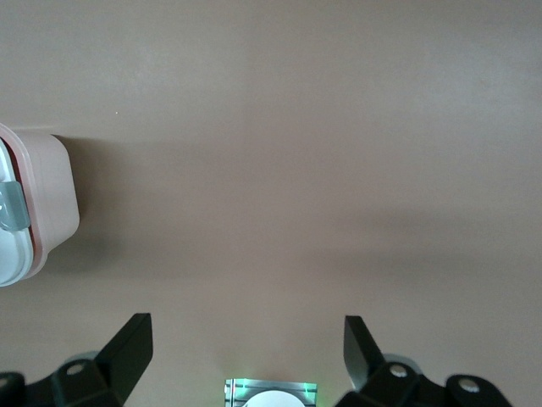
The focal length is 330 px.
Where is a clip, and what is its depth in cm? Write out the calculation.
Pixel: (13, 208)
Opposite edges: (15, 181), (15, 231)
Span in pixels = 231 − 181 = 50 px
Actual span ≈ 6.8 cm
Distance from the camera = focal length × actual span ÷ span in pixels = 330 × 6.8 ÷ 50 = 44.9 cm
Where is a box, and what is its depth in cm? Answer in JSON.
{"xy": [47, 203], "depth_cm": 47.5}
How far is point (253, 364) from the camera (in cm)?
67.4
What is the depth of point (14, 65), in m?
0.549
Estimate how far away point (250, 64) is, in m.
0.544
